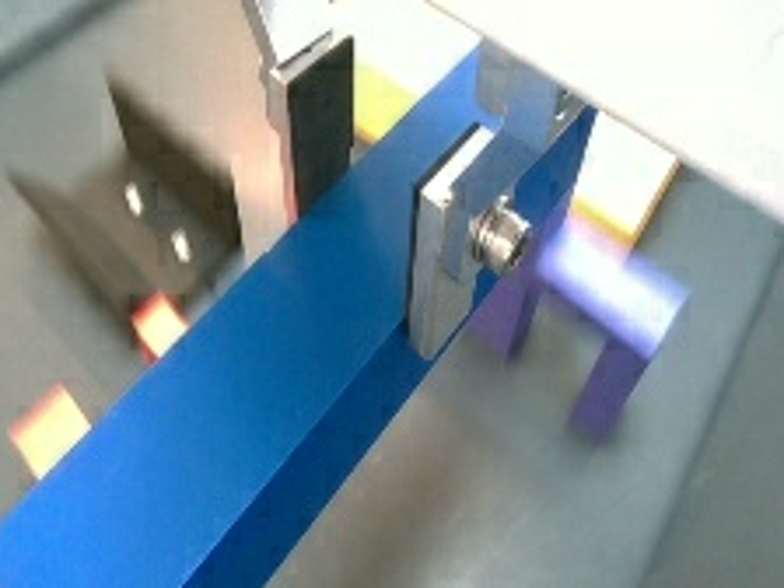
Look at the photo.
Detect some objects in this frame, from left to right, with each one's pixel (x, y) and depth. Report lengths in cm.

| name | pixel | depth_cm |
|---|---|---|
| orange block | [54, 421] | 27.3 |
| orange block | [159, 323] | 30.0 |
| yellow block | [624, 180] | 31.0 |
| purple bridge block | [631, 302] | 25.7 |

